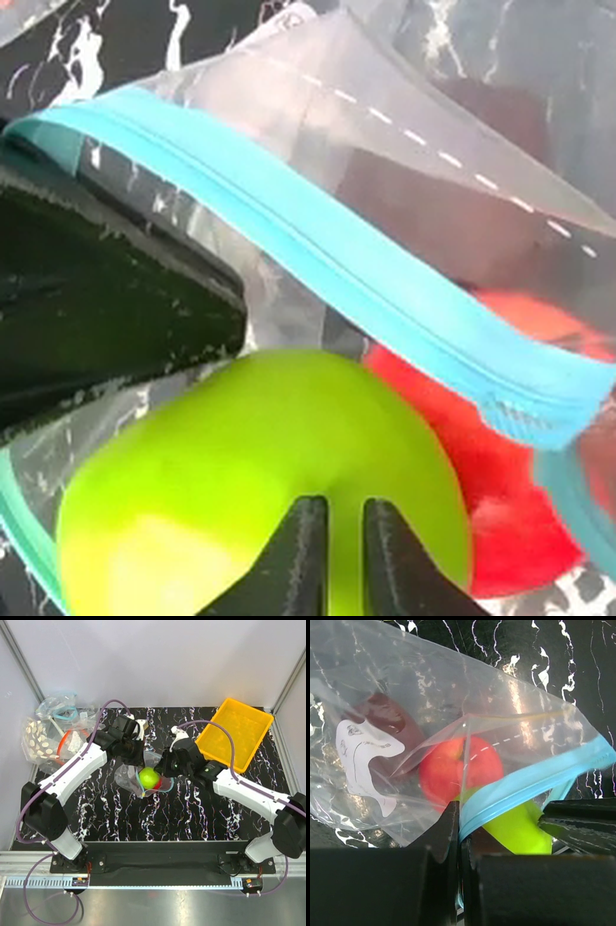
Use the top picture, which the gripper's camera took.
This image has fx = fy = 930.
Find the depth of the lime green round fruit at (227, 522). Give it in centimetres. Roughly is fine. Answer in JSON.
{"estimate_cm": 15}
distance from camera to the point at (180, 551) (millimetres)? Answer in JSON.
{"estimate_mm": 152}
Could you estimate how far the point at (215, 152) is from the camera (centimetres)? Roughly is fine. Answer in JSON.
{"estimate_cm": 13}
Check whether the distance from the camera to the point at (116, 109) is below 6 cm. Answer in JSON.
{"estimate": false}
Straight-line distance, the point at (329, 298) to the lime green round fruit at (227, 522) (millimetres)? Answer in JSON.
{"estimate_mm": 48}
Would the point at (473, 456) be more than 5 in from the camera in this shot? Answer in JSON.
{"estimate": true}
